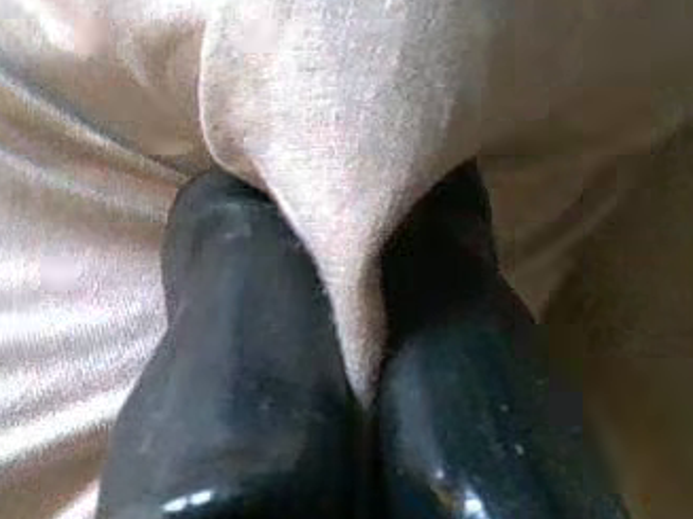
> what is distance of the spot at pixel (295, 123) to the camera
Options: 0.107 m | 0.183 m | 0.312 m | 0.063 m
0.063 m
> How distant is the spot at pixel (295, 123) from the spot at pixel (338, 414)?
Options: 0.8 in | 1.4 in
0.8 in
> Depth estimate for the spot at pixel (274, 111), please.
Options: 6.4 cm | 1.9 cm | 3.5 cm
6.4 cm
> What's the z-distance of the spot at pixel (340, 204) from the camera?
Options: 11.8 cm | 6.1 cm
6.1 cm
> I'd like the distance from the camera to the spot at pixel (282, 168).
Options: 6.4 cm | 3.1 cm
6.4 cm
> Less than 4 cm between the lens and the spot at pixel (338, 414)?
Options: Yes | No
No
